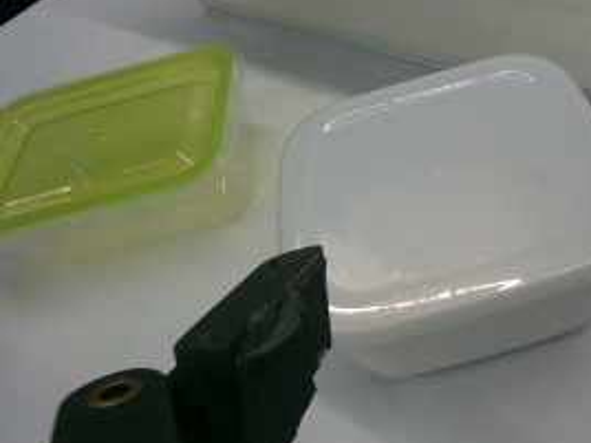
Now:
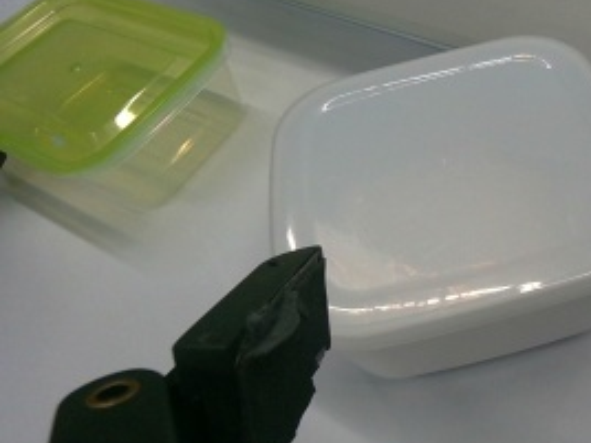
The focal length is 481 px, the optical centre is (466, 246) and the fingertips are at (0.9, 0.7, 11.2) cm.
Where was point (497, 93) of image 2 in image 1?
[485, 107]
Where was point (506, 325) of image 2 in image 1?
[498, 320]
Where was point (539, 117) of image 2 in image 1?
[523, 128]
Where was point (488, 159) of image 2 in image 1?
[477, 168]
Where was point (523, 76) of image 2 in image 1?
[509, 90]
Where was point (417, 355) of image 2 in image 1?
[417, 353]
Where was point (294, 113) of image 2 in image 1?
[300, 133]
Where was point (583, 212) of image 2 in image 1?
[564, 213]
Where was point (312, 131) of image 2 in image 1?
[316, 148]
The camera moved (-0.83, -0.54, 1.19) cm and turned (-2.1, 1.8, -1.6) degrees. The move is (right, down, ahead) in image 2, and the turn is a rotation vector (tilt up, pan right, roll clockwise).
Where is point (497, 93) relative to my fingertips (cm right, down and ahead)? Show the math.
Match in image 1: (485, 107)
Lens distortion: small
Without the rotation = (485, 107) rotated by (2.1, -1.8, 1.6) degrees = (474, 88)
Parallax in x = 474 − 497 = -23 px
Pixels from centre = 474 − 466 = 8 px
Depth = (focal length × move right − pixels from centre × move ahead) ÷ parallax = (481 × (-0.83) − 8 × 1.19) ÷ (-23) = (-399.23 − 9.52) ÷ (-23) = -408.75 ÷ (-23) = 17.8 cm
Right of the camera = (x − centre x) × depth ÷ focal length = (497 − 466) × 17.8 ÷ 481 = 1.1 cm
Down from the camera = (y − centre y) × depth ÷ focal length = (93 − 246) × 17.8 ÷ 481 = -5.7 cm
From the fingertips = (right, down, depth) − fingertips = (1.1, -5.7, 17.8) − (0.9, 0.7, 11.2) = (0.2, -6.4, 6.6) cm
Would the fingertips close on that exact spot? no
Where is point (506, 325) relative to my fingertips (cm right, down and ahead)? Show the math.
Match in image 1: (498, 320)
Lens distortion: small
Without the rotation = (498, 320) rotated by (2.1, -1.8, 1.6) degrees = (481, 303)
Parallax in x = 481 − 506 = -25 px
Pixels from centre = 481 − 466 = 15 px
Depth = (focal length × move right − pixels from centre × move ahead) ÷ parallax = (481 × (-0.83) − 15 × 1.19) ÷ (-25) = (-399.23 − 17.85) ÷ (-25) = -417.08 ÷ (-25) = 16.7 cm
Right of the camera = (x − centre x) × depth ÷ focal length = (506 − 466) × 16.7 ÷ 481 = 1.4 cm
Down from the camera = (y − centre y) × depth ÷ focal length = (325 − 246) × 16.7 ÷ 481 = 2.7 cm
From the fingertips = (right, down, depth) − fingertips = (1.4, 2.7, 16.7) − (0.9, 0.7, 11.2) = (0.5, 2.0, 5.5) cm
Would the fingertips close on that exact spot? no
